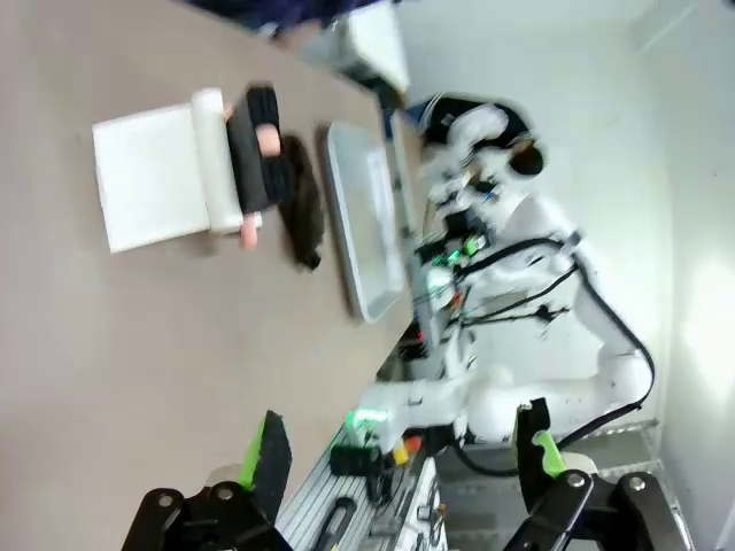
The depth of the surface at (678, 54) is 2.114 metres.
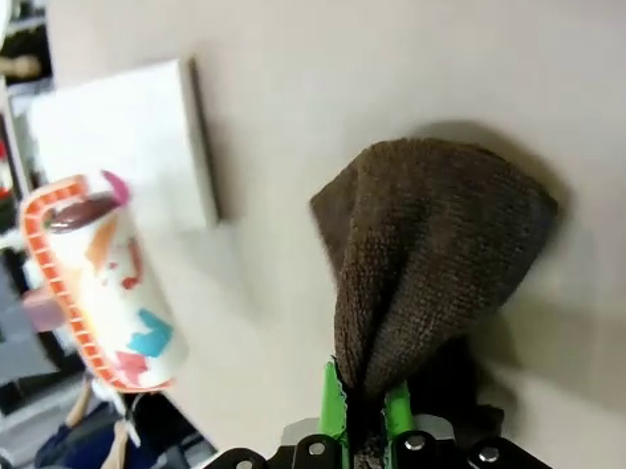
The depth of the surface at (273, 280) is 0.284 metres.
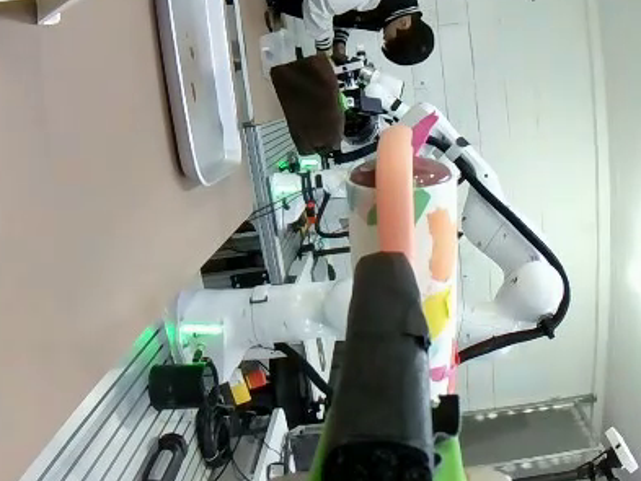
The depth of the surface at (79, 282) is 0.507 metres.
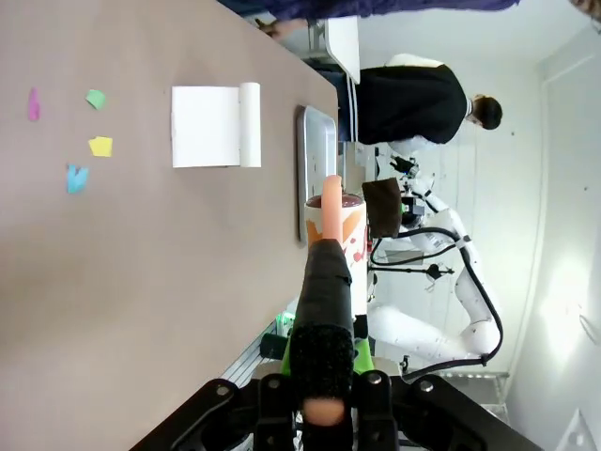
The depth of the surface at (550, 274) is 2.872 metres.
